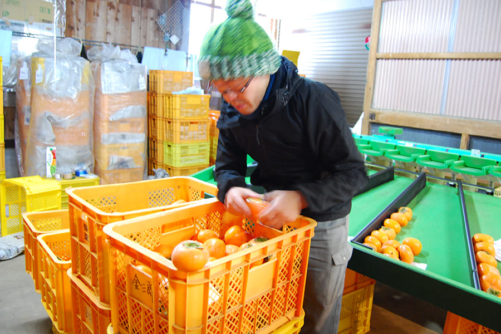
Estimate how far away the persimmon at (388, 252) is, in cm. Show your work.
Edges: (379, 251), (399, 259)
Physical span ≈ 11.1 cm
Span in the image = sqrt((399 - 379)^2 + (259 - 251)^2) = 22 px
Focal length ≈ 360 px
Distance = focal length * physical span / span in the image = 360 * 11.1 / 22 = 181.6 cm
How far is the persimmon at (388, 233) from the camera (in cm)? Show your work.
Edges: (382, 226), (394, 239)
Physical span ≈ 10.4 cm
Span in the image = sqrt((394 - 382)^2 + (239 - 226)^2) = 18 px
Distance = focal length * physical span / span in the image = 360 * 10.4 / 18 = 208.0 cm
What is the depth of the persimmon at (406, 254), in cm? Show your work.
Edges: (406, 244), (406, 262)
Physical span ≈ 9.3 cm
Span in the image = 262 - 244 = 18 px
Distance = focal length * physical span / span in the image = 360 * 9.3 / 18 = 186.0 cm
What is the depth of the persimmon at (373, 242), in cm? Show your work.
Edges: (365, 238), (380, 248)
Physical span ≈ 10.0 cm
Span in the image = sqrt((380 - 365)^2 + (248 - 238)^2) = 18 px
Distance = focal length * physical span / span in the image = 360 * 10.0 / 18 = 200.0 cm
